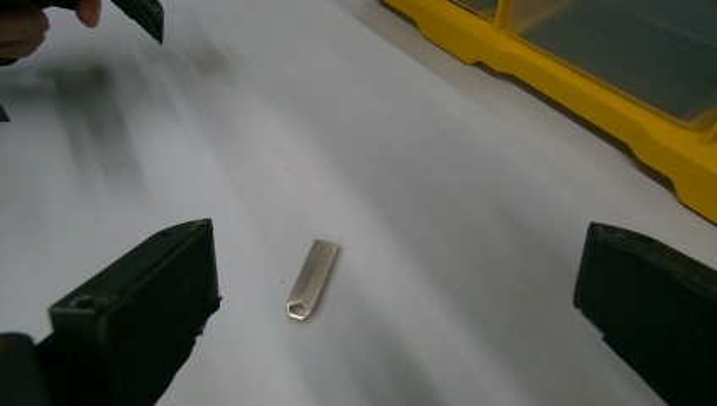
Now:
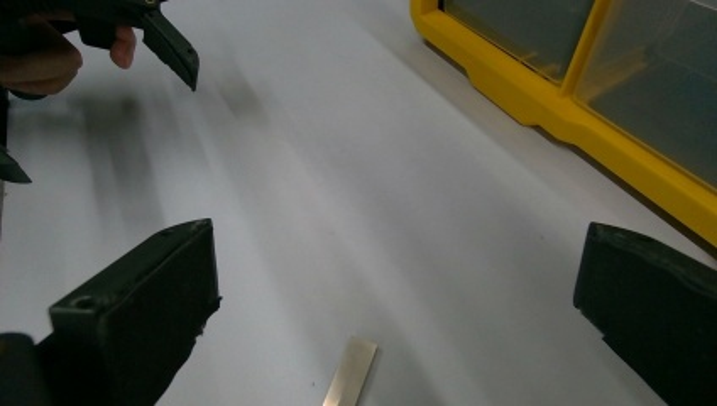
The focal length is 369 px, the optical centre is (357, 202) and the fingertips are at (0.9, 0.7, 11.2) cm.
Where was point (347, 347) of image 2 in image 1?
[312, 247]
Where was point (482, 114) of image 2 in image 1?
[431, 58]
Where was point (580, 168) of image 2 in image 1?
[517, 94]
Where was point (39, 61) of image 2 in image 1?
[8, 22]
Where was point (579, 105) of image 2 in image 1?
[511, 37]
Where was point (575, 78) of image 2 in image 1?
[505, 13]
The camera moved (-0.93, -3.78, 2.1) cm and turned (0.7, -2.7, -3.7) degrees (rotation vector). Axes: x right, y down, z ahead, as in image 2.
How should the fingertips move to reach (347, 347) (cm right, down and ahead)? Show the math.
Same point in image 1: (312, 247)
Lens distortion: small
Without the rotation = (312, 247) rotated by (-0.7, 2.7, 3.7) degrees = (327, 249)
Shift in y = 249 - 347 = -98 px
Pixels from centre = 249 - 202 = 47 px
Depth = (focal length * move down - pixels from centre * move ahead) / shift = (369 * (-3.78) - 47 * 2.1) / (-98) = (-1394.82 - 98.7) / (-98) = -1493.52 / (-98) = 15.2 cm
Right of the camera = (x - centre x) * depth / focal length = (347 - 357) * 15.2 / 369 = -0.4 cm
Down from the camera = (y - centre y) * depth / focal length = (347 - 202) * 15.2 / 369 = 6.0 cm
From the fingertips = (right, down, depth) - fingertips = (-0.4, 6.0, 15.2) - (0.9, 0.7, 11.2) = (-1.3, 5.3, 4.0) cm
Between the fingers? no
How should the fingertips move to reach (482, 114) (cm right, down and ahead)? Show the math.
Same point in image 1: (431, 58)
Lens distortion: small
Without the rotation = (431, 58) rotated by (-0.7, 2.7, 3.7) degrees = (458, 67)
Shift in y = 67 - 114 = -47 px
Pixels from centre = 67 - 202 = -135 px
Depth = (focal length * move down - pixels from centre * move ahead) / shift = (369 * (-3.78) - (-135) * 2.1) / (-47) = (-1394.82 - (-283.5)) / (-47) = -1111.32 / (-47) = 23.6 cm
Right of the camera = (x - centre x) * depth / focal length = (482 - 357) * 23.6 / 369 = 8.0 cm
Down from the camera = (y - centre y) * depth / focal length = (114 - 202) * 23.6 / 369 = -5.6 cm
From the fingertips = (right, down, depth) - fingertips = (8.0, -5.6, 23.6) - (0.9, 0.7, 11.2) = (7.1, -6.3, 12.4) cm
Between the fingers? no
